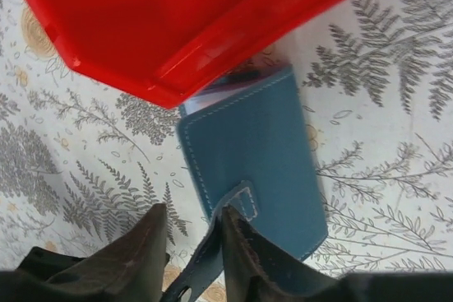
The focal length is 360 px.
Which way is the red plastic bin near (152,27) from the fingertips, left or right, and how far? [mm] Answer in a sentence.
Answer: Laterally, the red plastic bin near (152,27) lies away from the gripper tips by 23 mm to the left.
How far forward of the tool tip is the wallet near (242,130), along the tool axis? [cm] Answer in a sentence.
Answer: The gripper's remaining advance to be level with the wallet near (242,130) is 3.4 cm.
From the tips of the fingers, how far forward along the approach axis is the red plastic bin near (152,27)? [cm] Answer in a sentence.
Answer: The red plastic bin near (152,27) lies ahead of the gripper tips, along the gripper axis, by 10.3 cm.
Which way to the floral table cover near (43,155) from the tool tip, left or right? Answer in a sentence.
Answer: The floral table cover near (43,155) lies to the gripper's left.
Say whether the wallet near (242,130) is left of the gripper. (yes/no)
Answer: no
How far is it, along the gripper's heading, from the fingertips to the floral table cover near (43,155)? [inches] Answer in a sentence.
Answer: In the gripper's forward direction, the gap from the tips to the floral table cover near (43,155) measures 5.7 in.
